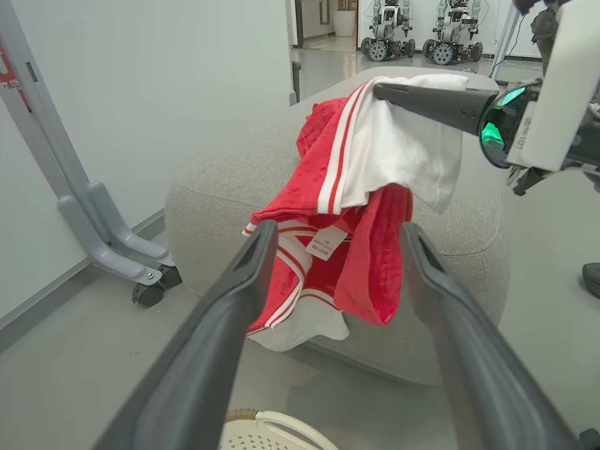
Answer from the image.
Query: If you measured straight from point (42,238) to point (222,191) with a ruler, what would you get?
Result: Around 47.3 cm.
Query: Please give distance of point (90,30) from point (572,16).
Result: Around 84.0 cm.
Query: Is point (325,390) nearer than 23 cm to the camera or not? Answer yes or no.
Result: No.
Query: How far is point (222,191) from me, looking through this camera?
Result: Around 47.6 cm.
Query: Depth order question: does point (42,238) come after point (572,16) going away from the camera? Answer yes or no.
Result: Yes.
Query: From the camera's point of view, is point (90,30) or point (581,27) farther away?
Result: Point (90,30).
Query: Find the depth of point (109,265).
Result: Around 74.6 cm.
